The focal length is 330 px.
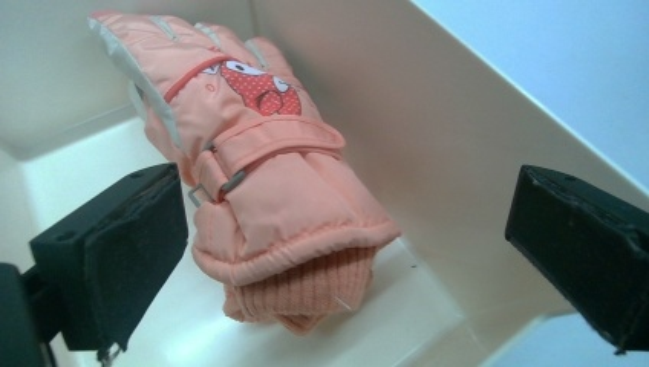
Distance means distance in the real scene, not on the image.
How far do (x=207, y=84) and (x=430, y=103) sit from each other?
107 mm

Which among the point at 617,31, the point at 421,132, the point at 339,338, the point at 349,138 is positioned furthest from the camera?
the point at 617,31

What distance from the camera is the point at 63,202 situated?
0.235 metres

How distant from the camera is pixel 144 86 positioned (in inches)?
6.40

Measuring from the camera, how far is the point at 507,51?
326mm

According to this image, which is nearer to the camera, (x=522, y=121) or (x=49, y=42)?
(x=522, y=121)

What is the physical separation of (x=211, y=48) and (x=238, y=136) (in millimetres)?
65

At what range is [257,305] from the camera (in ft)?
0.439

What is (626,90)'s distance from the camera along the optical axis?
12.18 inches

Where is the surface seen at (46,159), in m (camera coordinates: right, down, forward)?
(-0.212, -0.018, 0.251)

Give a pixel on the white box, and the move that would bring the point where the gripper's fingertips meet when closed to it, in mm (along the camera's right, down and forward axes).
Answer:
(459,161), offset (54, -13, 46)

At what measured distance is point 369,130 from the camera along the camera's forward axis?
20.5 cm

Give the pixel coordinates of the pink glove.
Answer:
[268, 176]

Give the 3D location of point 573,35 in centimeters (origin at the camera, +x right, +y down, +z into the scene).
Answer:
(25.9, -15.5, 34.4)

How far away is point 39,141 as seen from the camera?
0.251 metres

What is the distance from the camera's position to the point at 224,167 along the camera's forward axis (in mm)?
144

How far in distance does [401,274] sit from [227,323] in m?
0.113

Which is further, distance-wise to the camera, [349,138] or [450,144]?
[349,138]

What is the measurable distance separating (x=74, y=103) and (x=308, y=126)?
205 mm
